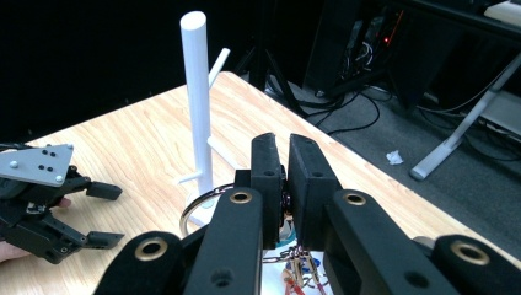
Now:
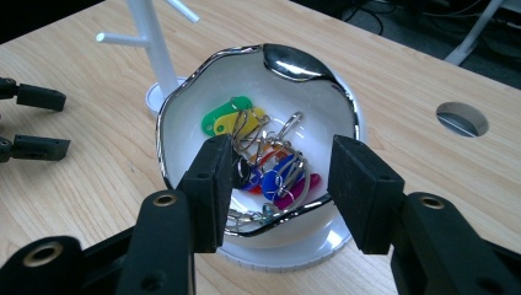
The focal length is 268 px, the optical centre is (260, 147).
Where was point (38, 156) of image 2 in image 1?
[100, 248]
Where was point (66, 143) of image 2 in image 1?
[122, 236]
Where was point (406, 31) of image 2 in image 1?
[399, 120]
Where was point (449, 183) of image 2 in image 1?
out of view
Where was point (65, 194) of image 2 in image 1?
hidden
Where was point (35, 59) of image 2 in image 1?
[95, 146]
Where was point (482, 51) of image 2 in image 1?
[465, 147]
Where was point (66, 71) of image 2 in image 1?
[120, 162]
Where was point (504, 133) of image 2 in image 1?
hidden
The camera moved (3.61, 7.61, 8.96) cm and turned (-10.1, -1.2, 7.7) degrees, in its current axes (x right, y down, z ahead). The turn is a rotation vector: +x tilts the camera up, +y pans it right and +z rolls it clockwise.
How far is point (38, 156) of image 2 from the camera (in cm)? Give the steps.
In image 1: (100, 248)
Lens distortion: small
Corrected for the turn = (100, 248) rotated by (10.1, 1.2, -7.7) degrees = (127, 215)
Disparity in x = 127 - 38 = 89 px
Pixels from centre = 127 - 260 = -133 px
Depth = (focal length * move right - pixels from centre * move ahead) / disparity = (268 * 3.61 - (-133) * 8.96) / 89 = (967.48 - (-1191.68)) / 89 = 2159.16 / 89 = 24.3 cm
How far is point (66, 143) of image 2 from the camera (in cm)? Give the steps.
In image 1: (122, 236)
Lens distortion: small
Corrected for the turn = (122, 236) rotated by (10.1, 1.2, -7.7) degrees = (144, 202)
Disparity in x = 144 - 66 = 78 px
Pixels from centre = 144 - 260 = -116 px
Depth = (focal length * move right - pixels from centre * move ahead) / disparity = (268 * 3.61 - (-116) * 8.96) / 78 = (967.48 - (-1039.36)) / 78 = 2006.84 / 78 = 25.7 cm
